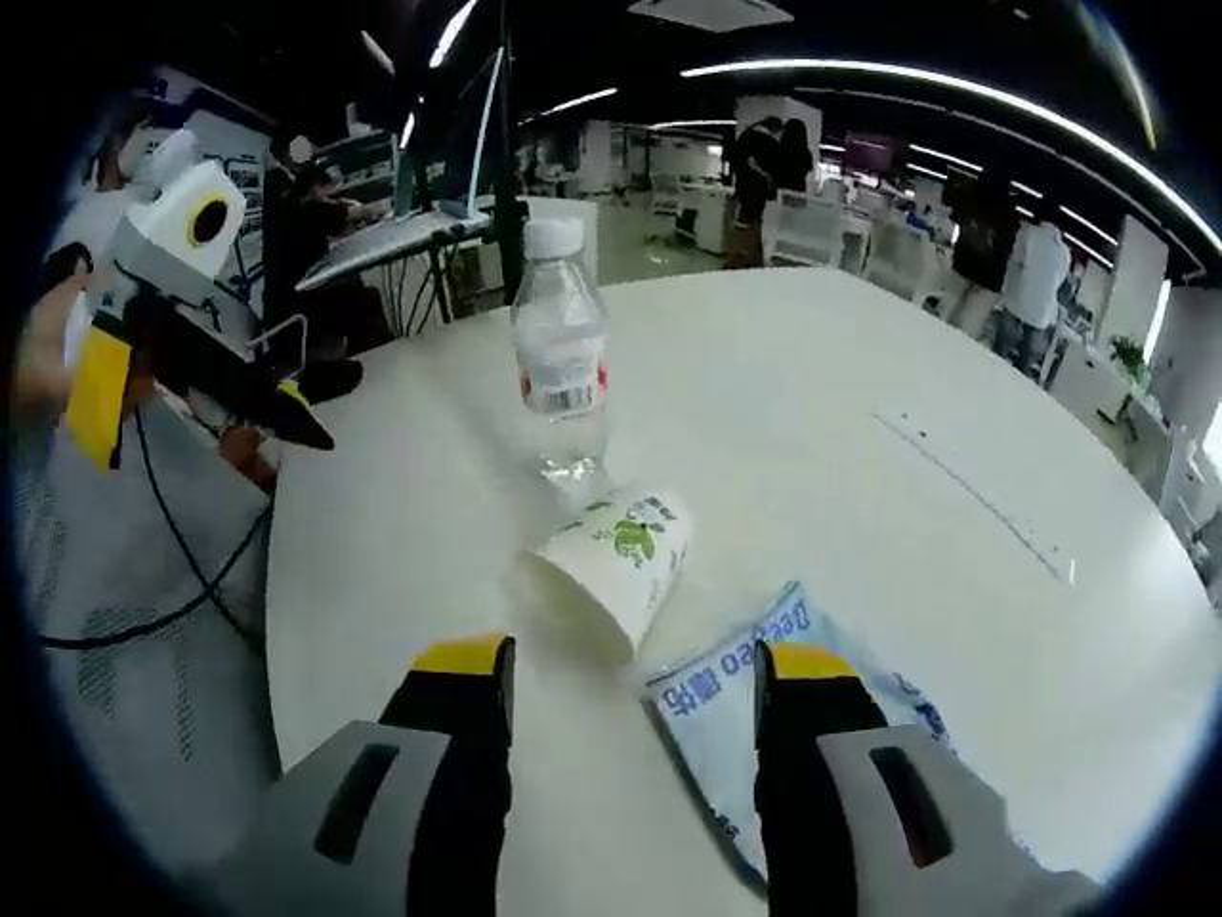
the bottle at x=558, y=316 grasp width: 4.9 centimeters
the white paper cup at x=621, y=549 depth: 17.7 centimeters
